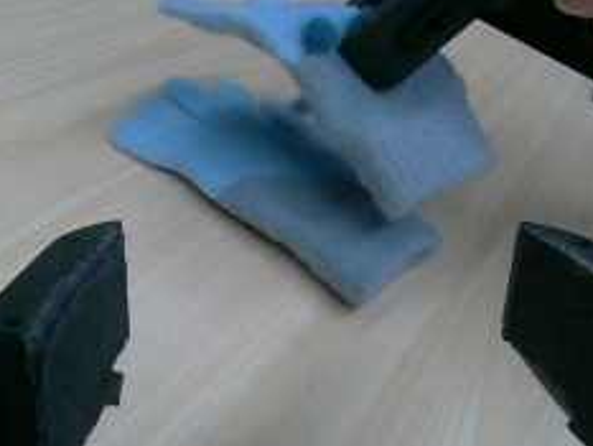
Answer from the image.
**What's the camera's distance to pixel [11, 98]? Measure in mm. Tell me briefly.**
Pixel [11, 98] sits 220 mm from the camera.

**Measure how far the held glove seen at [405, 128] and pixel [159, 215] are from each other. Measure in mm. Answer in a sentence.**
In the real scene, the held glove seen at [405, 128] and pixel [159, 215] are separated by 92 mm, point to point.

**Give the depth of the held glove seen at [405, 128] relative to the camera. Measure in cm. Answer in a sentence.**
In this image, the depth of the held glove seen at [405, 128] is roughly 18.2 cm.

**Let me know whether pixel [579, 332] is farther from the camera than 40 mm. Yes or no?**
yes

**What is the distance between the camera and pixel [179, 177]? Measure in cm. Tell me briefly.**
From the lens, pixel [179, 177] is about 21.7 cm away.

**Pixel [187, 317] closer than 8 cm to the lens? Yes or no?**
no

